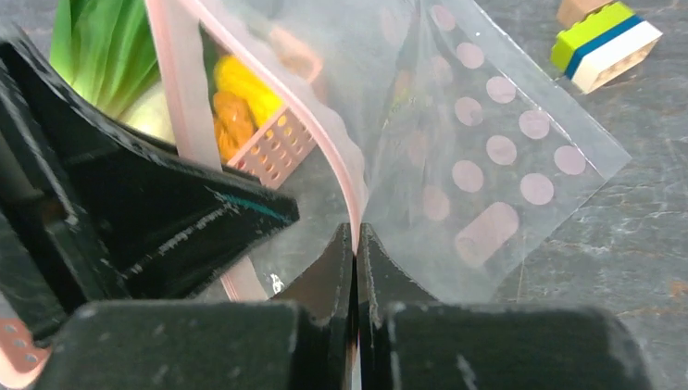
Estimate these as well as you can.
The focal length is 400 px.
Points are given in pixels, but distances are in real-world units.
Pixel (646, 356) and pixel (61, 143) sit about 0.339 meters from each other.
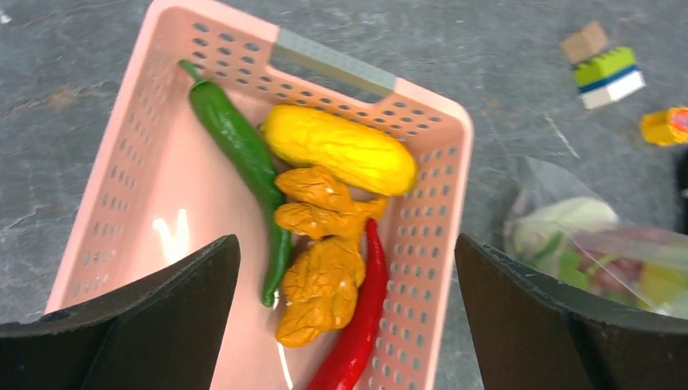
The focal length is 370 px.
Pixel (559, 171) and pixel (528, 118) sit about 0.069 meters from each other.
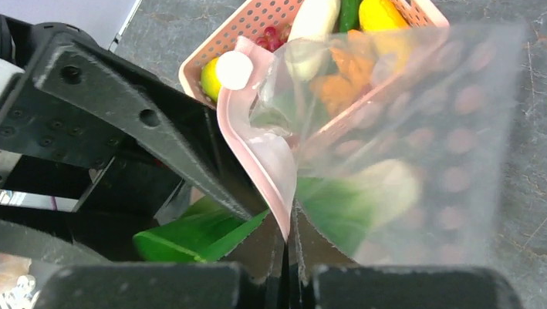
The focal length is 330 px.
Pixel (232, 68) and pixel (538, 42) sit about 0.377 meters from each other.
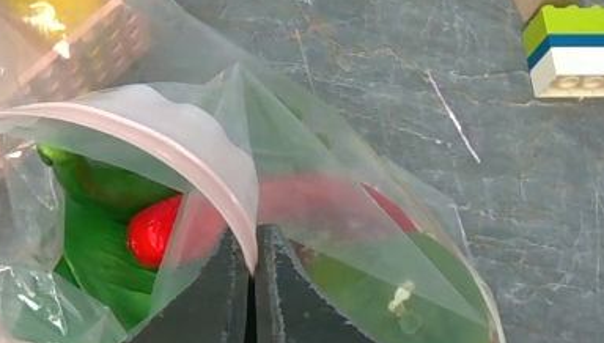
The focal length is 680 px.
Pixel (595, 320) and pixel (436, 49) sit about 0.191 meters from each other.
